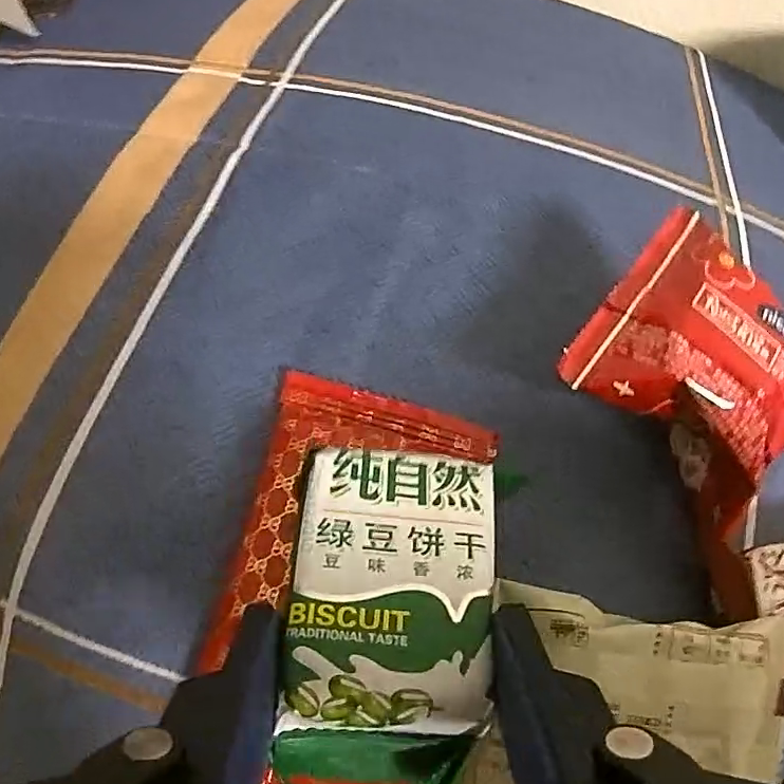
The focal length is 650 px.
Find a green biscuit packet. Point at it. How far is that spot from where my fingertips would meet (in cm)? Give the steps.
Where the fingertips would meet: at (378, 625), depth ≈ 13.1 cm
Green biscuit packet: at (385, 638), depth ≈ 11.5 cm
Ahead = object depth - fingertip depth = 11.5 - 13.1 = -1.6 cm
Right of the fingertips ≈ 0.1 cm
Down from the fingertips ≈ -0.1 cm
Distance = sqrt(ahead^2 + right^2 + down^2) = sqrt((-1.6)^2 + 0.1^2 + (-0.1)^2) = 1.6 cm
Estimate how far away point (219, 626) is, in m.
0.152
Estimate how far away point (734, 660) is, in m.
0.129
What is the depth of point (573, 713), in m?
0.086
